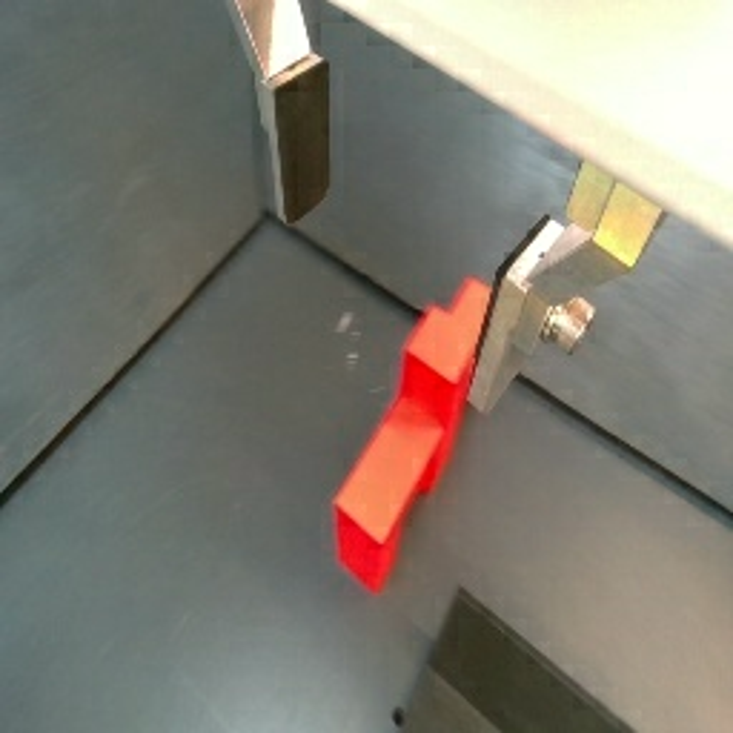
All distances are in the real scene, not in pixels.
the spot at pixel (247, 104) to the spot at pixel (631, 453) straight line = 15.6 inches
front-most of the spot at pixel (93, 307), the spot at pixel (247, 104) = the spot at pixel (93, 307)
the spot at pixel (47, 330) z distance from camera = 12.4 inches
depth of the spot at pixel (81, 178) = 13.0 inches
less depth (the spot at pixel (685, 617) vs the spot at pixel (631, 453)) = the spot at pixel (685, 617)
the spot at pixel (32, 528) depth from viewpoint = 11.6 inches
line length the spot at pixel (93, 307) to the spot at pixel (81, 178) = 2.8 inches
